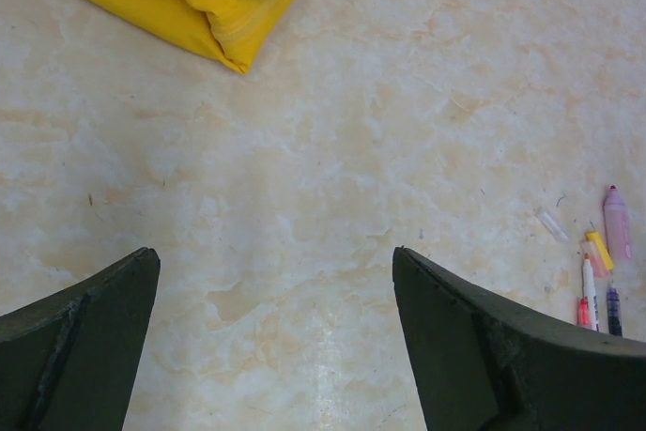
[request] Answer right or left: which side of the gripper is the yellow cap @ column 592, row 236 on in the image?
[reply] right
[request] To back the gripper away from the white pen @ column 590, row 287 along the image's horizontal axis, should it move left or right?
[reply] left
